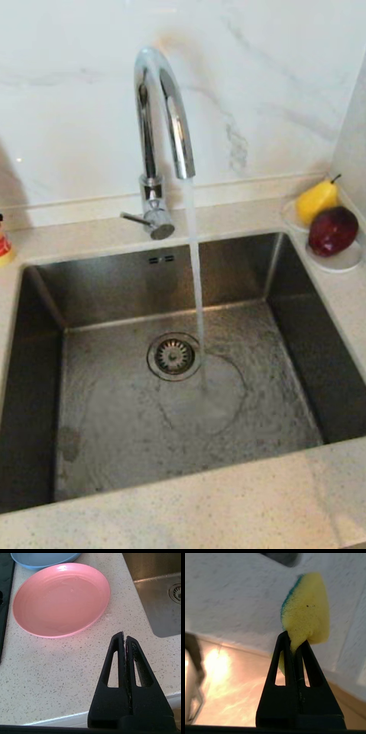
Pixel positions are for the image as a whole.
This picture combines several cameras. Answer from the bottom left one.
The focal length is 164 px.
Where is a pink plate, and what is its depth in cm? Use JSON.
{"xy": [60, 599], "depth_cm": 36.4}
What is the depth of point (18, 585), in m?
0.396
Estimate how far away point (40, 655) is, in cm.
29.7
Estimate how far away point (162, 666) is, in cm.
26.9
